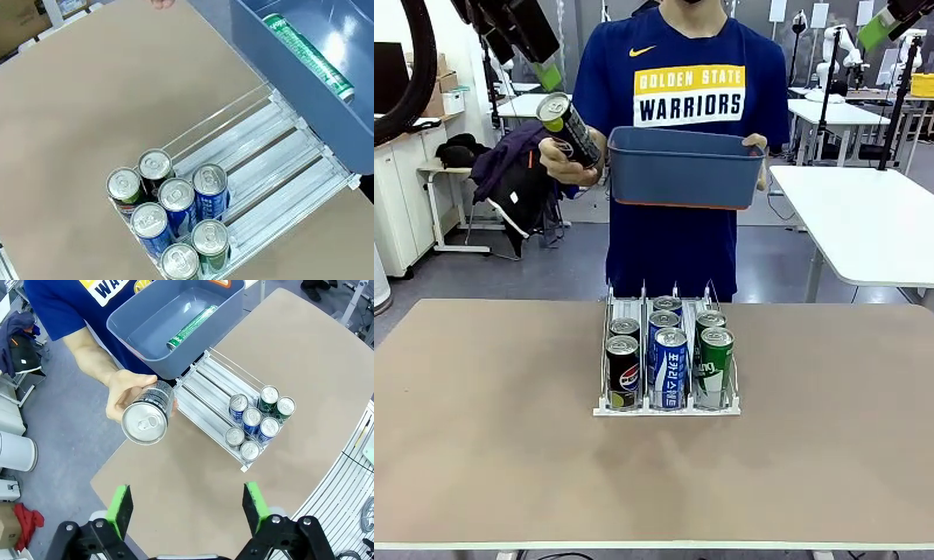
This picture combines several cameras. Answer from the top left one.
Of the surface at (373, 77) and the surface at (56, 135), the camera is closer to the surface at (373, 77).
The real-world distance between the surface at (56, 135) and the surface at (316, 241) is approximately 53 centimetres.
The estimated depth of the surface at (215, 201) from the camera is 63 centimetres.
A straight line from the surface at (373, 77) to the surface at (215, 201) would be 28 centimetres long.
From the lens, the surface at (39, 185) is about 80 centimetres away.
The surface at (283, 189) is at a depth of 75 centimetres.
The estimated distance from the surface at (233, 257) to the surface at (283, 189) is 15 centimetres.
